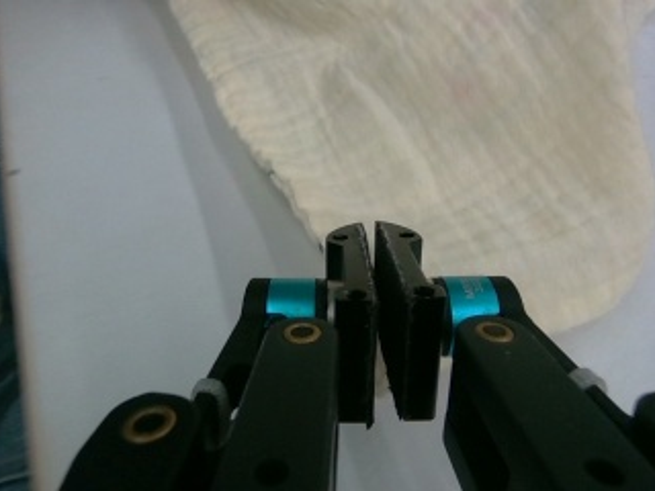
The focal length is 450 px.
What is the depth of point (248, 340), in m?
0.08
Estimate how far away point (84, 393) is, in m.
0.13
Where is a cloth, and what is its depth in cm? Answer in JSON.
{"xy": [432, 115], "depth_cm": 18.7}
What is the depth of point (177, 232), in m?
0.16
